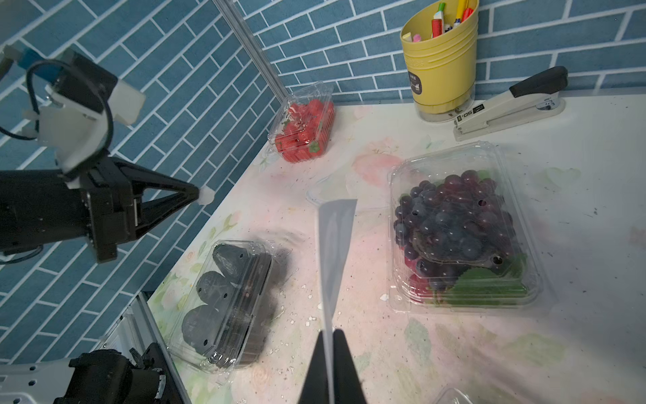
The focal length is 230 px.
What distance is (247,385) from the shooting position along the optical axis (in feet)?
1.198

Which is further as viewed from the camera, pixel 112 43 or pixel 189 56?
pixel 189 56

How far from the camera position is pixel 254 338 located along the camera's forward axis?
36.2 cm

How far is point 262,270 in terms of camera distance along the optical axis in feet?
1.255

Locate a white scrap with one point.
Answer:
(207,195)

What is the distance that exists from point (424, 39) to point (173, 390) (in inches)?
29.86

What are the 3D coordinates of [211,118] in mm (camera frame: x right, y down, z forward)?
(-343, -256, 680)

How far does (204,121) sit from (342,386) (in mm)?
761

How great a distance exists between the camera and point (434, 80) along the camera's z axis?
1.277 ft

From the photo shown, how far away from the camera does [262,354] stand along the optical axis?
38.2 cm

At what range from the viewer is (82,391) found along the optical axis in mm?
314

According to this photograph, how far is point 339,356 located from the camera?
0.252ft

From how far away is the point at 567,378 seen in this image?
0.733ft

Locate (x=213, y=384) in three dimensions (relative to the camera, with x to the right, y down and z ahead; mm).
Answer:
(-196, 284, 394)

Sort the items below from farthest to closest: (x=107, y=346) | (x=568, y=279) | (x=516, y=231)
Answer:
(x=107, y=346) > (x=568, y=279) > (x=516, y=231)

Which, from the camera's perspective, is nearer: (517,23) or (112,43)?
(517,23)

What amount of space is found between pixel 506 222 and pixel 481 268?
60 mm

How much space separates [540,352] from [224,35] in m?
0.901
